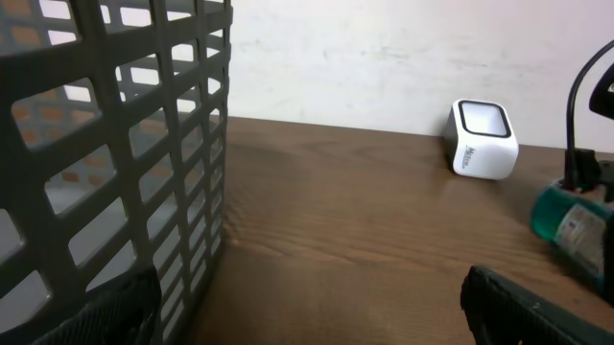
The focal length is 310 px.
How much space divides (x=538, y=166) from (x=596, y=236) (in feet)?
0.917

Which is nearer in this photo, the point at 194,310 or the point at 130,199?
the point at 130,199

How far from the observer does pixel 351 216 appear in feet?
1.243

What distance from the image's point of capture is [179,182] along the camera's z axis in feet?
0.548

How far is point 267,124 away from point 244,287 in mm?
364

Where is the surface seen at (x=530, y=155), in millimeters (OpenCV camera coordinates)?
(403, -32, 563)

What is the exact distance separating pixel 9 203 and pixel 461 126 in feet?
1.684

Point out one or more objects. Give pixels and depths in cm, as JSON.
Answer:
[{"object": "whitish label", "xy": [580, 230], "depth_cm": 30.4}]

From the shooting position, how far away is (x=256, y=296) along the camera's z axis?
27.5 centimetres

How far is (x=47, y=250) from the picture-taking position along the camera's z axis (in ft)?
0.294

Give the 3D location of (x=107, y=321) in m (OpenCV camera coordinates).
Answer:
(-0.046, 0.034, 0.071)

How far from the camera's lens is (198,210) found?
209 millimetres

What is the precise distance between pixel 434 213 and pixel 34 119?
0.436 m

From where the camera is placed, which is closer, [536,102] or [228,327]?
[228,327]

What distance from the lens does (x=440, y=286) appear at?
302 millimetres

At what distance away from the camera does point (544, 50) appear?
1.663ft

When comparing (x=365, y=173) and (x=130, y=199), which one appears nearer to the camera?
(x=130, y=199)

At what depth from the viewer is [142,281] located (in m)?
0.083
